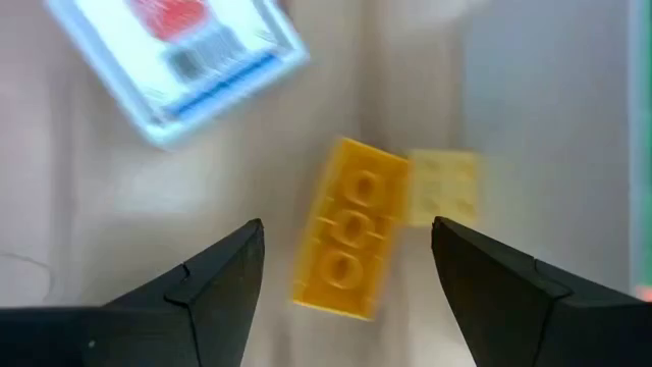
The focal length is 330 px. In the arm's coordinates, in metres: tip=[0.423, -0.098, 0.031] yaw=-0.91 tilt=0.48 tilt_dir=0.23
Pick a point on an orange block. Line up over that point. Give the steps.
Orange block: at (347, 228)
Where the gripper would land: (344, 236)
Gap right in the picture ≈ 0.002 m
Gap up in the picture ≈ 0.002 m
Picture right, in the arm's axes = (cos(yaw), sin(yaw)) = (cos(-0.91), sin(-0.91)) = (0.614, -0.790)
Picture up, in the arm's axes = (-sin(yaw), cos(yaw)) = (0.790, 0.614)
Move = gap right · picture right + gap up · picture up = 0.002 · (0.614, -0.790) + 0.002 · (0.790, 0.614) = (0.003, 0.000) m
New position = tip + move = (0.423, -0.098) + (0.003, 0.000) = (0.426, -0.098) m
Length of the move = √(0.003² + 0.000²) = 0.003 m
Already lined up (within 0.02 m)? 0.003 < 0.02, so yes
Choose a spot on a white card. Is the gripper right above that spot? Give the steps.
White card: at (175, 62)
Where the gripper would land: (344, 236)
Gap right in the picture ≈ -0.060 m
Gap up in the picture ≈ 0.060 m
Picture right, in the arm's axes = (cos(yaw), sin(yaw)) = (cos(-0.91), sin(-0.91)) = (0.614, -0.790)
Picture up, in the arm's axes = (-sin(yaw), cos(yaw)) = (0.790, 0.614)
Move = gap right · picture right + gap up · picture up = -0.060 · (0.614, -0.790) + 0.060 · (0.790, 0.614) = (0.011, 0.084) m
New position = tip + move = (0.423, -0.098) + (0.011, 0.084) = (0.434, -0.014) m
Length of the move = √(0.011² + 0.084²) = 0.085 m
Lined up (within 0.02 m)? 0.085 ≥ 0.02, so no
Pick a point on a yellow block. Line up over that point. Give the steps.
Yellow block: at (444, 186)
Where the gripper would land: (344, 236)
Gap right in the picture ≈ 0.044 m
Gap up in the picture ≈ 0.019 m
Picture right, in the arm's axes = (cos(yaw), sin(yaw)) = (cos(-0.91), sin(-0.91)) = (0.614, -0.790)
Picture up, in the arm's axes = (-sin(yaw), cos(yaw)) = (0.790, 0.614)
Move = gap right · picture right + gap up · picture up = 0.044 · (0.614, -0.790) + 0.019 · (0.790, 0.614) = (0.042, -0.023) m
New position = tip + move = (0.423, -0.098) + (0.042, -0.023) = (0.465, -0.121) m
Length of the move = √(0.042² + (-0.023)²) = 0.048 m
Already lined up (within 0.02 m)? 0.048 ≥ 0.02, so no
